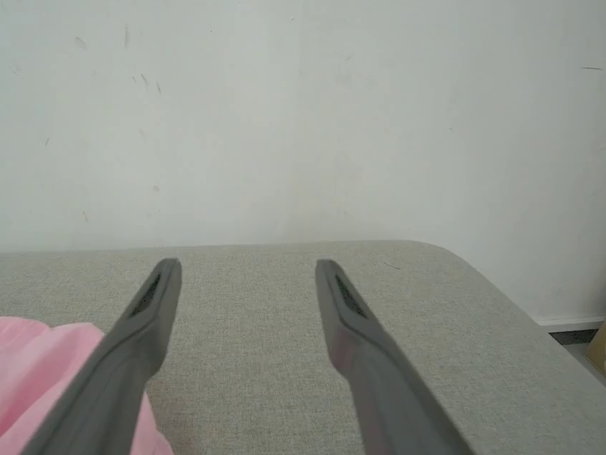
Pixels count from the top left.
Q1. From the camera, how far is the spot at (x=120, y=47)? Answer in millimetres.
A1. 439 mm

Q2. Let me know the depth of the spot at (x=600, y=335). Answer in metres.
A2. 0.785 m

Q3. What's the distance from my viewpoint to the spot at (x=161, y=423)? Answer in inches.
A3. 9.0 in

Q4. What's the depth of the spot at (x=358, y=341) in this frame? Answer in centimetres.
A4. 8.1 cm

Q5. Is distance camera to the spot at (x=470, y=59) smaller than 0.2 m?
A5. nope

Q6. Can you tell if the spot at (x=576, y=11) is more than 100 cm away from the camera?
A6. nope

